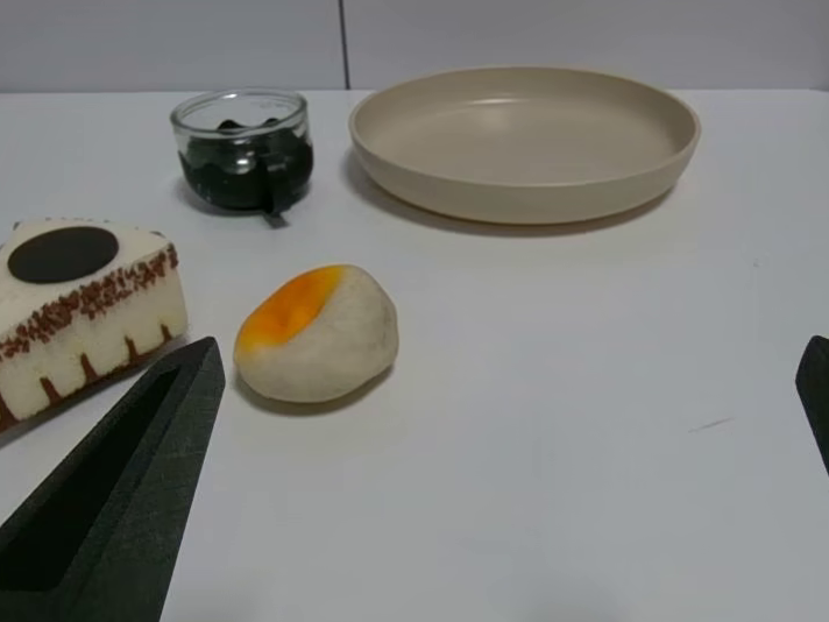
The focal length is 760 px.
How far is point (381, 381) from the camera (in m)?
0.315
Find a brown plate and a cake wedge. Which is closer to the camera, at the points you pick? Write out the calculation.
Brown plate: at (524, 141), depth ≈ 51.4 cm
Cake wedge: at (61, 308), depth ≈ 27.4 cm
Compare the depths: 27.4 < 51.4
Answer: cake wedge
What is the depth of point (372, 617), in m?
0.225
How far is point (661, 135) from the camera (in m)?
0.486
